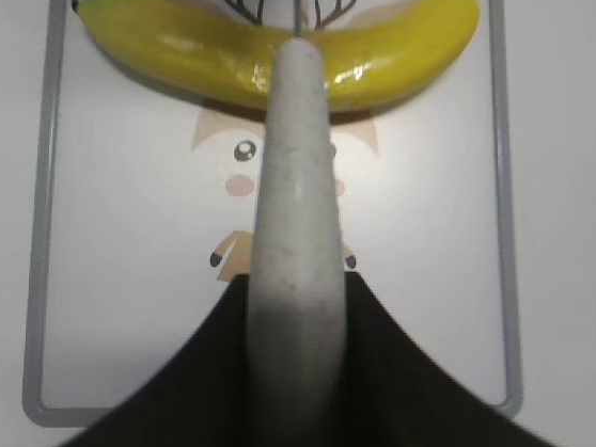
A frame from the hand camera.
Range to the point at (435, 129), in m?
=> About 0.251 m.
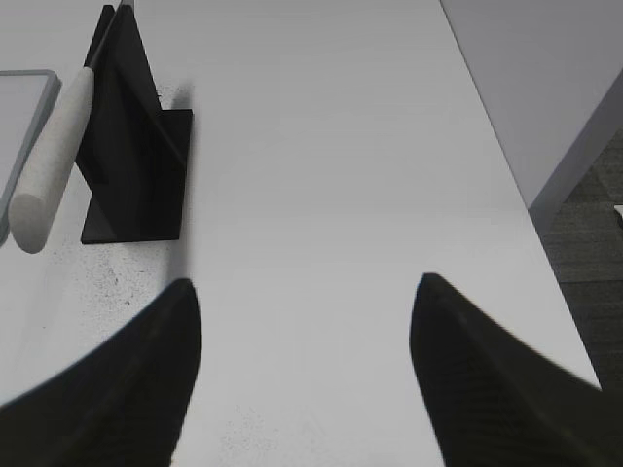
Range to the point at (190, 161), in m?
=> About 0.453 m.
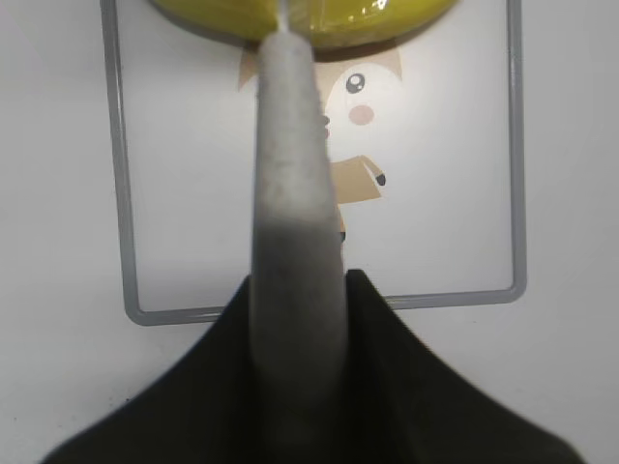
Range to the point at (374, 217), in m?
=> About 0.263 m.
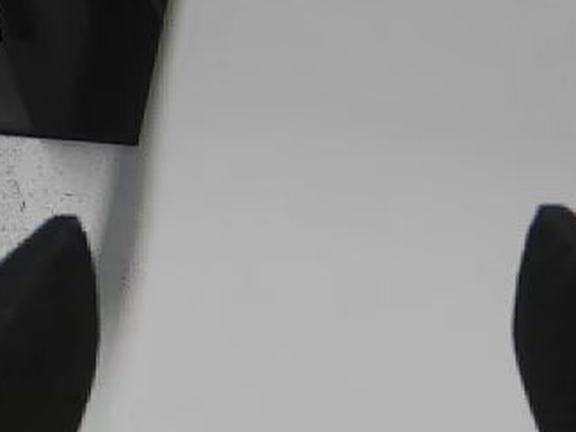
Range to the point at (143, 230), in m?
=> About 0.402 m.
